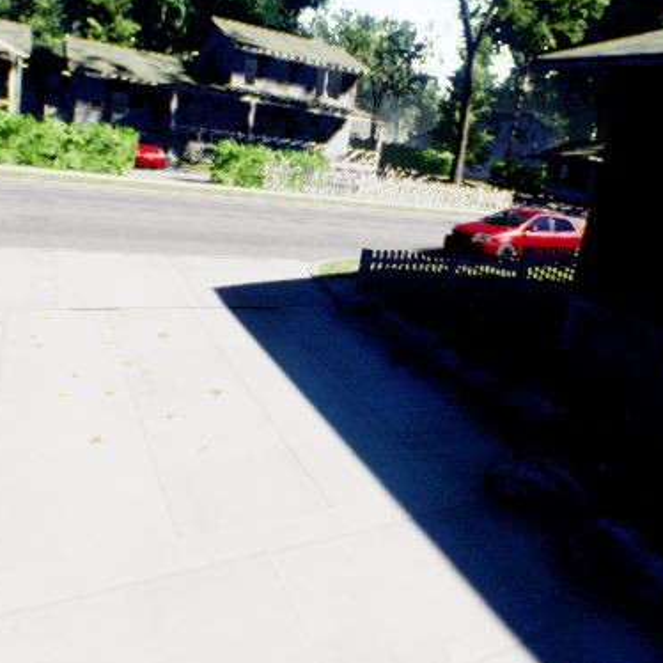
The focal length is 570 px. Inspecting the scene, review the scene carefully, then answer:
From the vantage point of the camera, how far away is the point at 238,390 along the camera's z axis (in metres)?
6.64

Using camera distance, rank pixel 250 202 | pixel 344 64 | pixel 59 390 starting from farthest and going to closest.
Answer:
pixel 344 64 > pixel 250 202 > pixel 59 390

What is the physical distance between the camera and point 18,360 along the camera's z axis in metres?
6.56

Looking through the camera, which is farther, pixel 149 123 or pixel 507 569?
pixel 149 123

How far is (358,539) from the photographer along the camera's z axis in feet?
15.1

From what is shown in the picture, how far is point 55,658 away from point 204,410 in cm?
291

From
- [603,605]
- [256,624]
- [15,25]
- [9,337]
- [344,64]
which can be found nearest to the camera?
[256,624]

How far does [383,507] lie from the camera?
198 inches

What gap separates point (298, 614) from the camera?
12.7 ft

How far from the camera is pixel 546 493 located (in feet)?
17.0

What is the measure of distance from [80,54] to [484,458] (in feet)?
133

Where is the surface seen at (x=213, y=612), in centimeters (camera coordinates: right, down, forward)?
(-73, 173, 381)

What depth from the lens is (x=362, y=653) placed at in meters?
3.69

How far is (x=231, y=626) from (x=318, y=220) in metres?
16.7

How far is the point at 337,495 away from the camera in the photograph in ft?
16.7

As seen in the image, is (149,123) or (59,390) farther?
(149,123)

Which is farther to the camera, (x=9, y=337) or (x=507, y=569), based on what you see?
(x=9, y=337)

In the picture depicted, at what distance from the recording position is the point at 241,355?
760 centimetres

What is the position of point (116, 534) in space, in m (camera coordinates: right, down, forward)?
(-1.54, 1.42, 4.30)

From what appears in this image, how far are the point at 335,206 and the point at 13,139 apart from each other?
1240cm

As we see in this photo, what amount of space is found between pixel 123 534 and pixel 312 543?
138 cm

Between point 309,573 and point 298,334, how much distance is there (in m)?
4.75

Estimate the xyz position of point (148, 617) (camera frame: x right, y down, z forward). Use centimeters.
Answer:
(-111, 171, 370)
